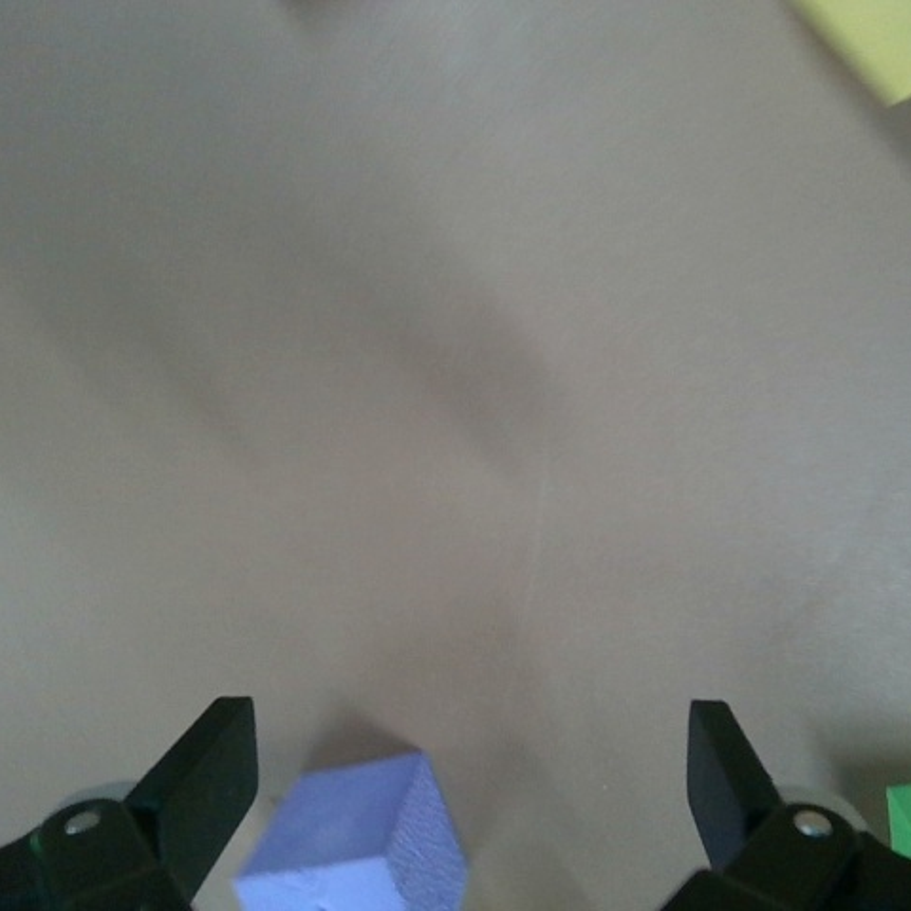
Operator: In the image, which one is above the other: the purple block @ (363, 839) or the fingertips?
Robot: the fingertips
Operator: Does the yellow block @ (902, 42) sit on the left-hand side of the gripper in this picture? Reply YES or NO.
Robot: NO
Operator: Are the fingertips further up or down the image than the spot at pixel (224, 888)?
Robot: up
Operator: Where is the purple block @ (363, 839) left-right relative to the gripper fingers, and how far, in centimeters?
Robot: left by 4.6 centimeters
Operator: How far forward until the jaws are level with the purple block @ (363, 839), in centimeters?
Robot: 9.3 centimeters
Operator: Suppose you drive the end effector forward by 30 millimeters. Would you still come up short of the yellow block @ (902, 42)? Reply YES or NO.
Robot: YES
